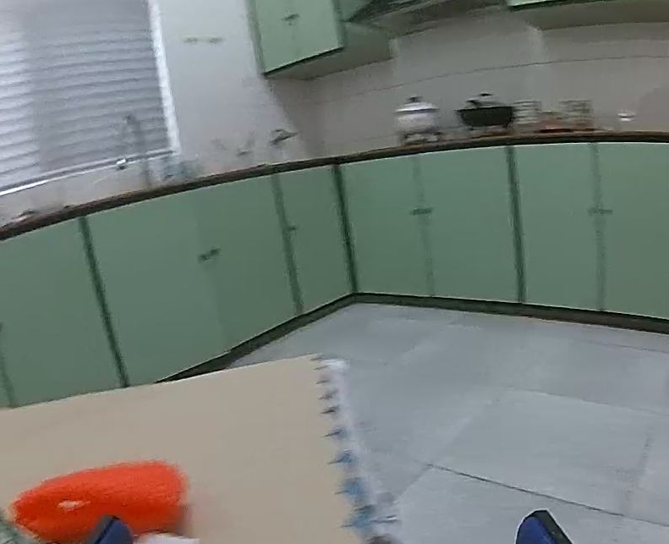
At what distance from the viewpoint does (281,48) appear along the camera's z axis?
2.84m

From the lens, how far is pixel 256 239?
2272 millimetres

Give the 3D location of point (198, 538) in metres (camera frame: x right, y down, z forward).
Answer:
(-0.089, 0.169, 0.295)

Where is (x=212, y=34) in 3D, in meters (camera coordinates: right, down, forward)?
(-0.674, -1.394, 2.717)

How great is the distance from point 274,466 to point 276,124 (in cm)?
289.8

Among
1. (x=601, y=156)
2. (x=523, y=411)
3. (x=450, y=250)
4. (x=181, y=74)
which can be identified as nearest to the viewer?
(x=523, y=411)

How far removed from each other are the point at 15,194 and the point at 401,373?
1778 millimetres

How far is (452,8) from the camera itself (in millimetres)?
2379

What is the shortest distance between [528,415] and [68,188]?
5.658 feet

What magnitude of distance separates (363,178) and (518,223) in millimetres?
832

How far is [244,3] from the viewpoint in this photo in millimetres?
2869

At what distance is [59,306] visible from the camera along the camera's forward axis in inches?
63.48

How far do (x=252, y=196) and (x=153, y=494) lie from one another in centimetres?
203.6

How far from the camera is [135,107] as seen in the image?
2.39 m

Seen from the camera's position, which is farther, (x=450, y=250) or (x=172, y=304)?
(x=450, y=250)

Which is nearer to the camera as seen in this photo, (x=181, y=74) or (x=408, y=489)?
(x=408, y=489)

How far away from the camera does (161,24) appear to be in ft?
8.09

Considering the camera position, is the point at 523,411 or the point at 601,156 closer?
the point at 523,411

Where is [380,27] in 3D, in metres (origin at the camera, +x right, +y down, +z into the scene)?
(0.253, -1.385, 2.683)

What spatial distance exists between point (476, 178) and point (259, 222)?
0.96m

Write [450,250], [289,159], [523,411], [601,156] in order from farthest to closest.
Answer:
[289,159], [450,250], [601,156], [523,411]

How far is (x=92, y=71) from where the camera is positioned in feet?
7.23

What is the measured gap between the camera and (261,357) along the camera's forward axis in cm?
214.0
